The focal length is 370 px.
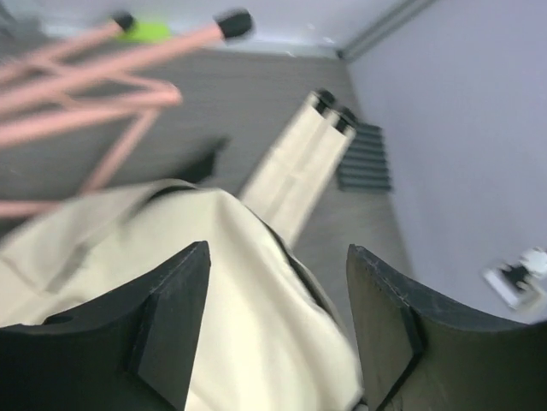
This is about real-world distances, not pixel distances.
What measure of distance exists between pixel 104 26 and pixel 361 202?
443 mm

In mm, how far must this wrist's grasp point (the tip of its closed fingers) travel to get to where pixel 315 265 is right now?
397

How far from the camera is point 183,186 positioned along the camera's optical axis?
0.312 meters

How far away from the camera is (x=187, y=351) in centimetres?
11.7

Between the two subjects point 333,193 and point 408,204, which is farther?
point 408,204

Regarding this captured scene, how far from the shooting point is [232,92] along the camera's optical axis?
0.523 metres

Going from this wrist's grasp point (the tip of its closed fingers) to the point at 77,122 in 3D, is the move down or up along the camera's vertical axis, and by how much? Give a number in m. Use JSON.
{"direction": "up", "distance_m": 0.093}

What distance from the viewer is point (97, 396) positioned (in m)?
0.063

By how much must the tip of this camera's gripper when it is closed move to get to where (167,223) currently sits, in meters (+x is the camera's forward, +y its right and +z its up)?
(0.160, -0.088, 0.004)

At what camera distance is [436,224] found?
0.649m

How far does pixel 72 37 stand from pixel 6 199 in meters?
0.202

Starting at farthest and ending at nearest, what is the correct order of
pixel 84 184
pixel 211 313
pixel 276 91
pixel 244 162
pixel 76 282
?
pixel 276 91
pixel 244 162
pixel 84 184
pixel 211 313
pixel 76 282

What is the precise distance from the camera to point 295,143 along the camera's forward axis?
1.849 ft

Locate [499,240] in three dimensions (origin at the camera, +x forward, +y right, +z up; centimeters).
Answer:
(57.2, 35.9, -5.5)

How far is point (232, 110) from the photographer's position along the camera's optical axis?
515 mm

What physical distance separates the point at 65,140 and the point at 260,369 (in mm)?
301

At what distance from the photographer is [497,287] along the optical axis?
12.17 inches

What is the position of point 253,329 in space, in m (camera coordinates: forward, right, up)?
(0.339, -0.018, -0.113)

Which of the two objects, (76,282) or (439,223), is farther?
(439,223)

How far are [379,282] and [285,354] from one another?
0.900ft

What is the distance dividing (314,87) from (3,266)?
0.504 metres

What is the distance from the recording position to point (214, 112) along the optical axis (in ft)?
1.630

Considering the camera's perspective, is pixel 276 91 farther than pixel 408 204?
No

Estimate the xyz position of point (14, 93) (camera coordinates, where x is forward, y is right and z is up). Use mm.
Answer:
(249, -173, 75)

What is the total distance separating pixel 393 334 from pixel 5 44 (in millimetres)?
454

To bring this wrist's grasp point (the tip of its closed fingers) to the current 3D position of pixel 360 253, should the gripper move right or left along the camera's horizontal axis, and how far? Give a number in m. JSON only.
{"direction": "right", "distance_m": 0.029}

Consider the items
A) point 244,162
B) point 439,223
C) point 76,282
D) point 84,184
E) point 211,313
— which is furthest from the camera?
point 439,223
